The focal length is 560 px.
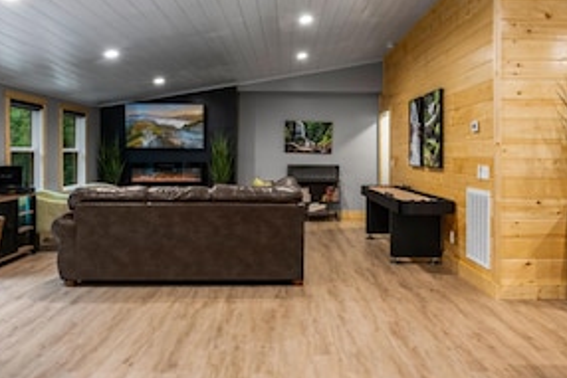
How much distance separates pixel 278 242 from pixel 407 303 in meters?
1.25

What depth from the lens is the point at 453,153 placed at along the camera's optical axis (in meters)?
5.89

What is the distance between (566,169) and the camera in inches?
184

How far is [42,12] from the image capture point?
14.2 ft

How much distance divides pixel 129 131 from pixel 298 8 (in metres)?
5.81

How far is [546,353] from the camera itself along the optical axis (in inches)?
134

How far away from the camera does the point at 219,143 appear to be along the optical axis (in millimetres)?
10572

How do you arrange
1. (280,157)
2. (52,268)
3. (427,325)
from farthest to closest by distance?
(280,157)
(52,268)
(427,325)

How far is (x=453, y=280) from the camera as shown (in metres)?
5.50

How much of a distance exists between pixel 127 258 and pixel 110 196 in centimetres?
58

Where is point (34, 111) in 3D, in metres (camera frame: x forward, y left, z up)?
(8.27, 3.64, 1.14)

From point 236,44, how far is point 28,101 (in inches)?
123

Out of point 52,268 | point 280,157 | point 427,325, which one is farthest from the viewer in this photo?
point 280,157

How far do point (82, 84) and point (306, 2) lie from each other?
3846 millimetres

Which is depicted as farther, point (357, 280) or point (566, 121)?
point (357, 280)

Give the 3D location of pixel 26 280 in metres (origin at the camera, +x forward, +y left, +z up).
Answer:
(5.45, 2.47, -0.88)

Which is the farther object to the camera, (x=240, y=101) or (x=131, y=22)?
(x=240, y=101)

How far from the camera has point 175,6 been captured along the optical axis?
4903 mm

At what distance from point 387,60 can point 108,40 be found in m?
5.32

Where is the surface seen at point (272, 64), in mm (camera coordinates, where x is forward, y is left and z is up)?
(9054, 174, 2015)

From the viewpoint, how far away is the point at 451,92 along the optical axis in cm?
586

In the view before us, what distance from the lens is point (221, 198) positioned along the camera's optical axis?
5.07 meters

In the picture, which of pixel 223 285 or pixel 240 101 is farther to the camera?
pixel 240 101
